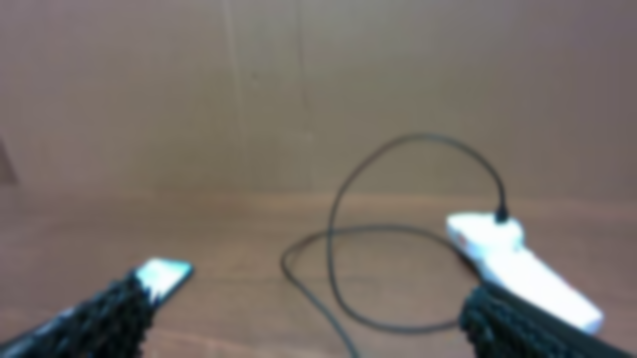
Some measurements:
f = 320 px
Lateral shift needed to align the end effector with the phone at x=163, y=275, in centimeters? 20.4 cm left
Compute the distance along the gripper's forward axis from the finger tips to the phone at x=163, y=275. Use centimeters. 26.2 cm
